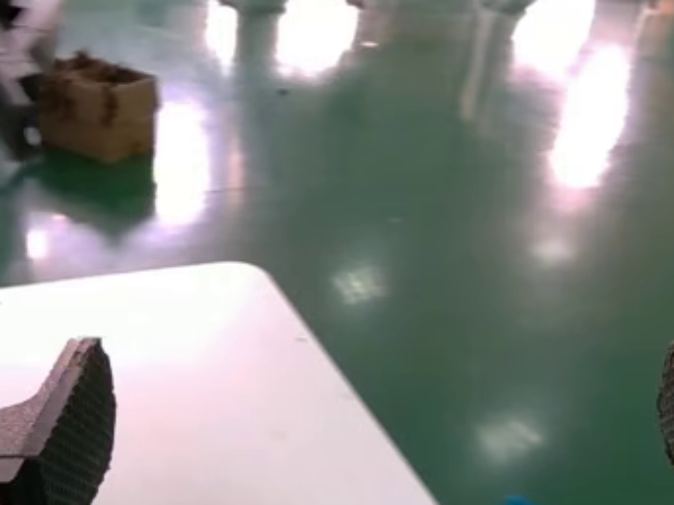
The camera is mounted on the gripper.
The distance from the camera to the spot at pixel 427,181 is 337 cm.
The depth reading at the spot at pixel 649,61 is 539 cm.
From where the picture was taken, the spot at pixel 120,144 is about 324 cm away.
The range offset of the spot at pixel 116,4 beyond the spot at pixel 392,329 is 287 cm.
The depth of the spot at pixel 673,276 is 290 cm.
